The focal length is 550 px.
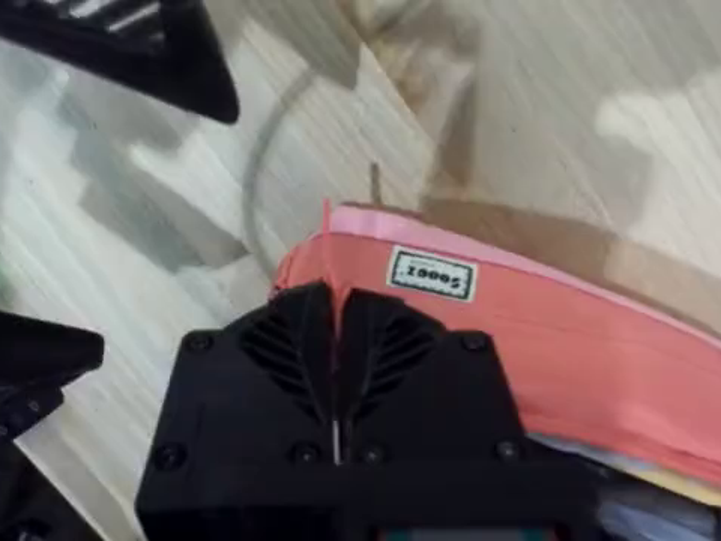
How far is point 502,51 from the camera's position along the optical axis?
23.2 cm

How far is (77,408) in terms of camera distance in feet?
1.173

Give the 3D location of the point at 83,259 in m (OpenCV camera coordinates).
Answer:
(-0.162, -0.007, 0.313)

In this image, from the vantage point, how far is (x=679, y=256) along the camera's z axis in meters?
0.250

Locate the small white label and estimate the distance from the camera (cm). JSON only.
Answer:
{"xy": [430, 274], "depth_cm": 23.3}

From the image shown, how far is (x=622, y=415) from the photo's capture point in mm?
205

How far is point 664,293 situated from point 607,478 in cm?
8.8

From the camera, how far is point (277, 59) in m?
0.250

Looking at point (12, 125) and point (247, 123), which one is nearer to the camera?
point (247, 123)

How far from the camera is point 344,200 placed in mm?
269

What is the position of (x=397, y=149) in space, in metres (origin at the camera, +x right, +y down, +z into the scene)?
(0.017, -0.056, 0.255)

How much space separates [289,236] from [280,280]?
39 mm

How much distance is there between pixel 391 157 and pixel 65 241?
0.644 ft

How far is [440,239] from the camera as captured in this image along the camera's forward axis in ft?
0.818

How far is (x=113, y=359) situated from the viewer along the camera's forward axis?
0.336 metres

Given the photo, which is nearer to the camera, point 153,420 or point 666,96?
point 666,96

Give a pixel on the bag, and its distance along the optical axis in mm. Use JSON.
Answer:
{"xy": [597, 353], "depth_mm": 214}

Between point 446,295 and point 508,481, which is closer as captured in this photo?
point 508,481

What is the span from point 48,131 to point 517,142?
24.1 centimetres
